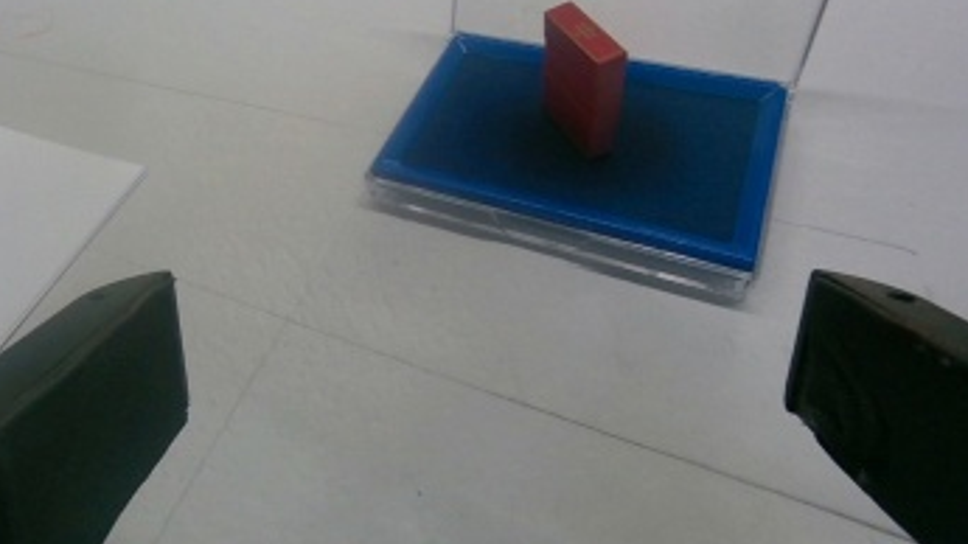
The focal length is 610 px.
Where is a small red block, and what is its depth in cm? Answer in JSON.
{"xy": [585, 77], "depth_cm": 19.1}
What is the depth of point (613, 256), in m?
0.205
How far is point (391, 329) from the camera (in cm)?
20.6
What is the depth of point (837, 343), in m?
0.081
